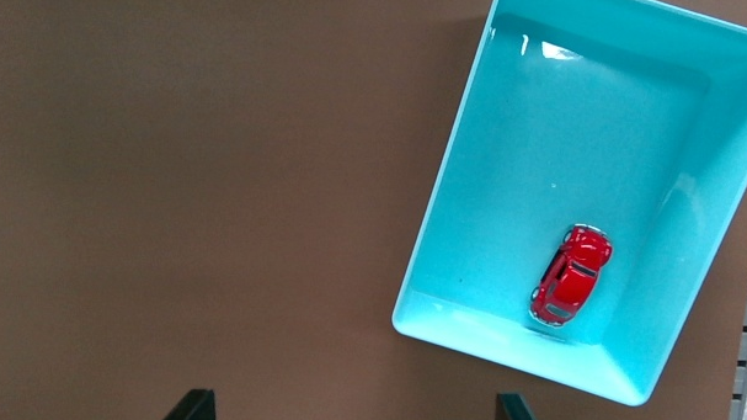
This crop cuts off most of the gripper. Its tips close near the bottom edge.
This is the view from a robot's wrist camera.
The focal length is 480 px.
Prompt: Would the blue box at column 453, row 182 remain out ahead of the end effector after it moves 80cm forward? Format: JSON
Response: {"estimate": false}

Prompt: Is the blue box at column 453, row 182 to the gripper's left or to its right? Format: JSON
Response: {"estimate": "right"}

